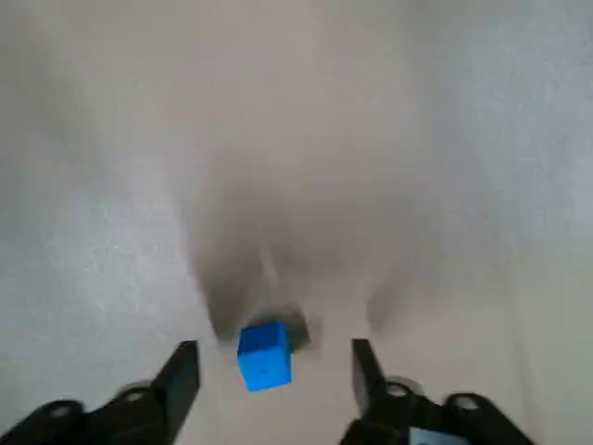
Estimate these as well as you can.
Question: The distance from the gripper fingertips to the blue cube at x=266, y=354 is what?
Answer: 1.1 centimeters.

